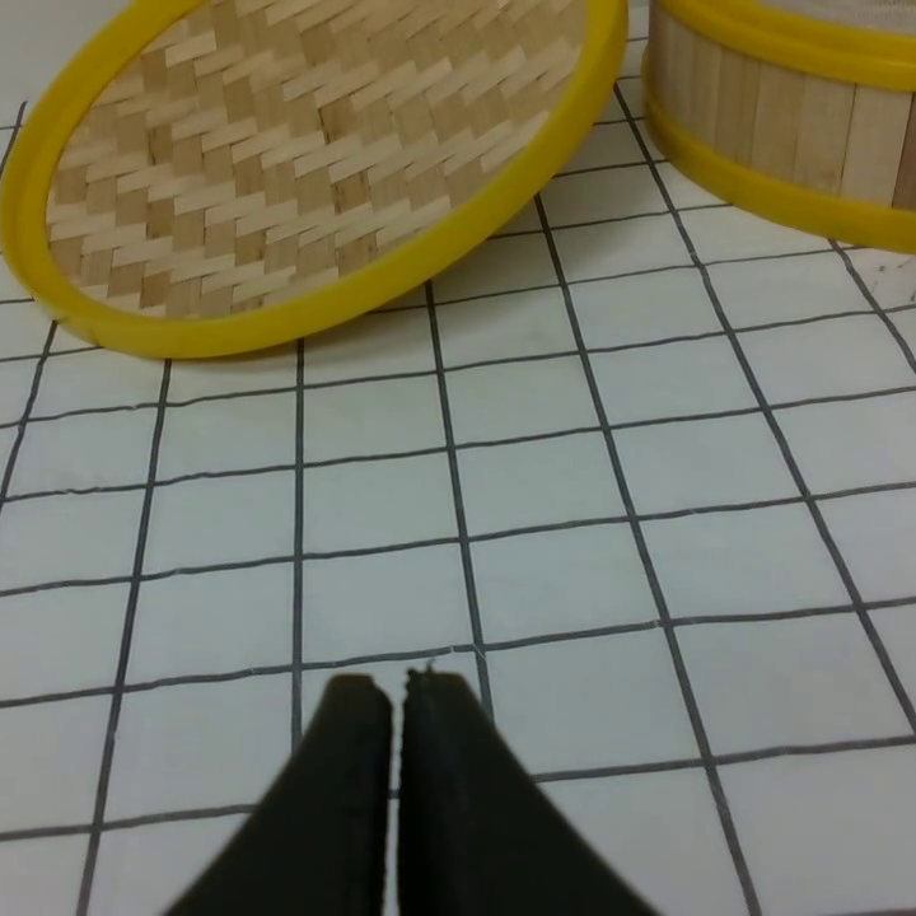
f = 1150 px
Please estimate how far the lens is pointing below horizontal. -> 42°.
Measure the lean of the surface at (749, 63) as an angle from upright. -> 5°.
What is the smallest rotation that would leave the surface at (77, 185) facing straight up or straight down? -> 26°.
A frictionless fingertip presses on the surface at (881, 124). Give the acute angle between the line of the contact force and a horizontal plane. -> 4°.
